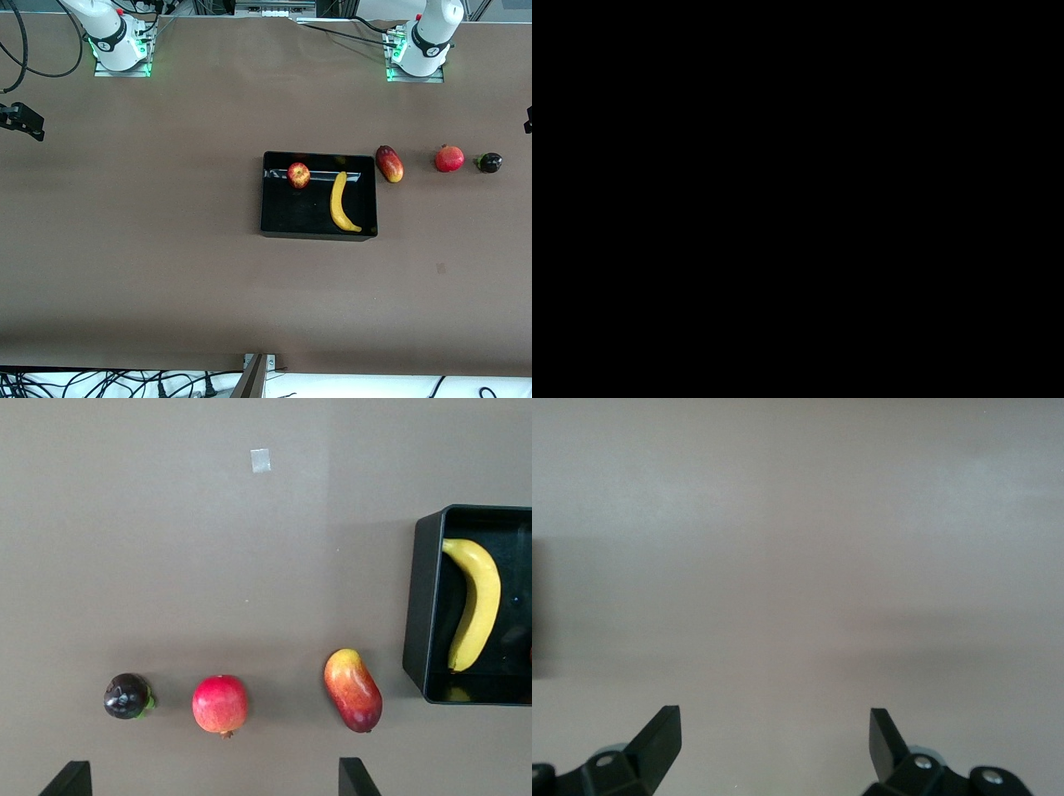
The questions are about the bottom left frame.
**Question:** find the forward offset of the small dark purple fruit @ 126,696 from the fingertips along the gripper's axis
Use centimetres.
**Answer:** 38.8 cm ahead.

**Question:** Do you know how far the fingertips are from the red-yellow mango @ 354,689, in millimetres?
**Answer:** Roughly 428 mm.

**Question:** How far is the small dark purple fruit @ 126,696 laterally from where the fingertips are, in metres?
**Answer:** Best guess: 0.147 m left.

